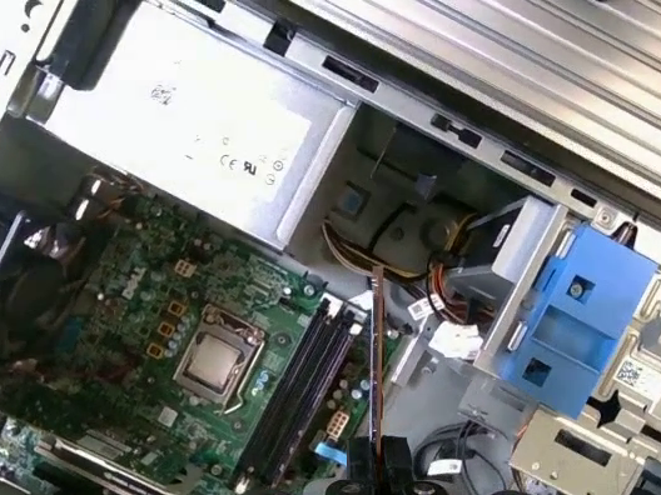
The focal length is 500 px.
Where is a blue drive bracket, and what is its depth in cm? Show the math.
Location: (568, 320)
Opposite edges: (532, 398), (612, 240)
Size in the image = √((612 − 532)² + (398 − 240)²) = 177 px
Actual size ≈ 8.2 cm
Depth = focal length × actual size ÷ size in the image = 500 × 8.2 ÷ 177 = 23.2 cm
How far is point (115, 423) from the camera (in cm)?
35.8
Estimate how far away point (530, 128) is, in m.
0.221
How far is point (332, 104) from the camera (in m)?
0.235
